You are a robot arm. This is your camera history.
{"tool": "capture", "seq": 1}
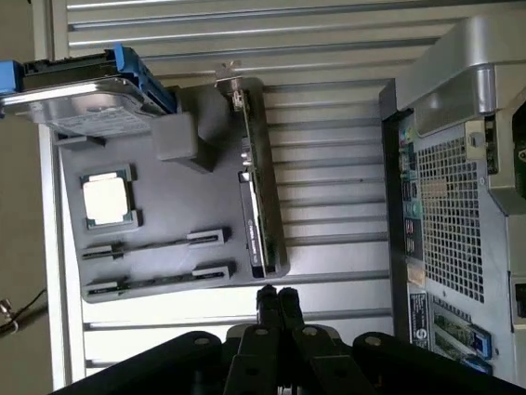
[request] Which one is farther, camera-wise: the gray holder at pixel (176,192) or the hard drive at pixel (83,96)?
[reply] gray holder
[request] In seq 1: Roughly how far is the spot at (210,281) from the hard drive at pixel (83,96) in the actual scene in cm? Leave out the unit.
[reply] 20.3
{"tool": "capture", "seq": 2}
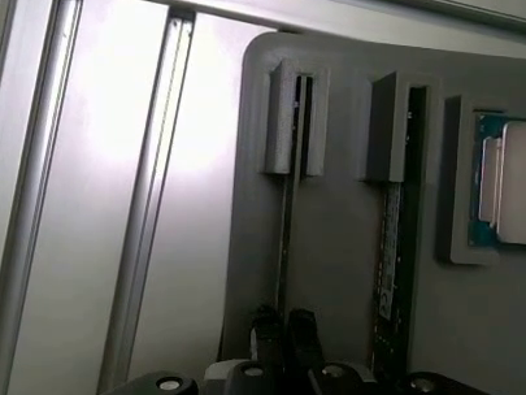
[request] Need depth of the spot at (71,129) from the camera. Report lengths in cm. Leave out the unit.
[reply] 17.3
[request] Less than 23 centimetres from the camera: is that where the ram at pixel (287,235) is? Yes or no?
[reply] yes
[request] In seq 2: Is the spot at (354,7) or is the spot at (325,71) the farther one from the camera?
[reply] spot at (354,7)
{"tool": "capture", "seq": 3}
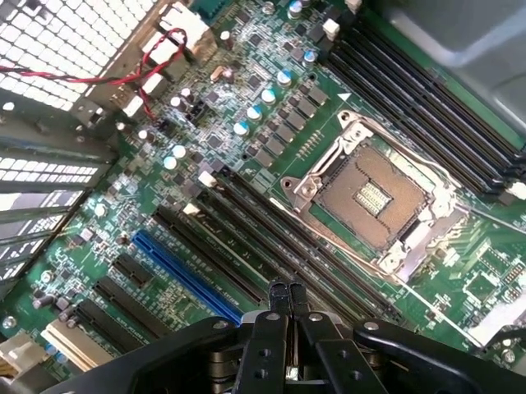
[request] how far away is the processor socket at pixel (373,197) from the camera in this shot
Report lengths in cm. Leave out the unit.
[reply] 20.6
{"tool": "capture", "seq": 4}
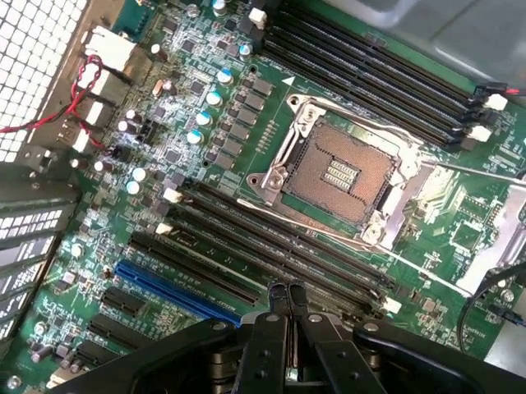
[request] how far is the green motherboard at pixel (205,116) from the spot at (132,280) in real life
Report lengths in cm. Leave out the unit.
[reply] 11.2
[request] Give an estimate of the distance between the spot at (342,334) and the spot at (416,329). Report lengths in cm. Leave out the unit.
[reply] 13.8
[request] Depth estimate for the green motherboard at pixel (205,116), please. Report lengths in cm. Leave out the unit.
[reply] 19.6
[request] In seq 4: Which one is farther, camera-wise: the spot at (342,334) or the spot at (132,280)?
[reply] spot at (132,280)
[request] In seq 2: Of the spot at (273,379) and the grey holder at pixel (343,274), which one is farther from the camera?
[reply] grey holder at pixel (343,274)
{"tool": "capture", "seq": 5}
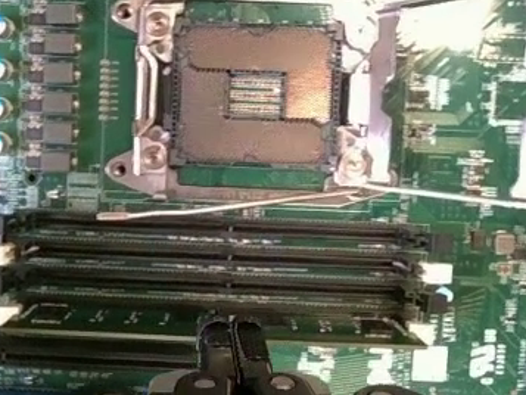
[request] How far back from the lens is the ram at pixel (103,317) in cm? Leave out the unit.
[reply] 19.5
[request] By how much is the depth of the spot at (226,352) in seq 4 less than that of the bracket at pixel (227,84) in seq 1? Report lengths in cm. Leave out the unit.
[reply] 17.1
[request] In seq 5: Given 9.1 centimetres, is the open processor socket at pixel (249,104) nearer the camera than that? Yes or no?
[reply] no
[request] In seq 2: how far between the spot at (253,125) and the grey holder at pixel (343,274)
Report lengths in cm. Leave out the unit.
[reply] 6.1
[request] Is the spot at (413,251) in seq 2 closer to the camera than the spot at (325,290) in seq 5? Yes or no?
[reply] yes
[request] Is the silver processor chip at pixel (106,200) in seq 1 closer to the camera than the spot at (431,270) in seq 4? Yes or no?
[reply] no
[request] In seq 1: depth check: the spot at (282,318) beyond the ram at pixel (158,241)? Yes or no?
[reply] no
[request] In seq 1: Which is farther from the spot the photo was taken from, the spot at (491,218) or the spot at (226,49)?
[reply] spot at (226,49)
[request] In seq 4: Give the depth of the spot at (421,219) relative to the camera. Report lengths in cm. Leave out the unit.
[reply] 20.7
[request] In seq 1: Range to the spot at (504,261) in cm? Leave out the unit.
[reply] 21.8
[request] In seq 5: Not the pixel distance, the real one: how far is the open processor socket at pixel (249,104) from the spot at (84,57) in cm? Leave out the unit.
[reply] 6.1
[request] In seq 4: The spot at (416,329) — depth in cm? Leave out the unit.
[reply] 21.1
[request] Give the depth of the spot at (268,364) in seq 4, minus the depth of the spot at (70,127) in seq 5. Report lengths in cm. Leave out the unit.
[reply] -11.5
